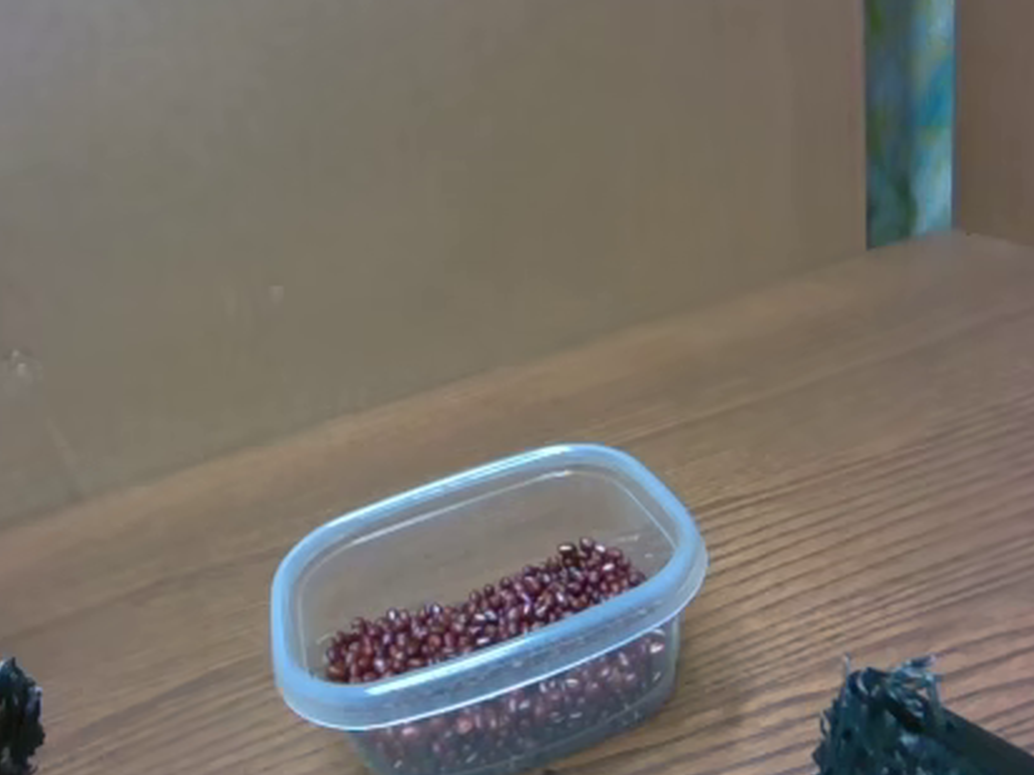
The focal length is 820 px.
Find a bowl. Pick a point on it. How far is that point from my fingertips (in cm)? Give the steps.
Where the fingertips would meet: at (436, 711), depth ≈ 9.5 cm
Bowl: at (453, 726), depth ≈ 28.0 cm
Ahead = object depth - fingertip depth = 28.0 - 9.5 = 18.5 cm
Right of the fingertips ≈ 0.5 cm
Down from the fingertips ≈ 7.3 cm
Total distance = √(ahead² + right² + down²) = √(18.5² + 0.5² + 7.3²) = 19.9 cm
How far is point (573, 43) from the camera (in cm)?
57.2
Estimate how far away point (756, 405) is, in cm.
50.2
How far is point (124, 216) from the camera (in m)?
0.559
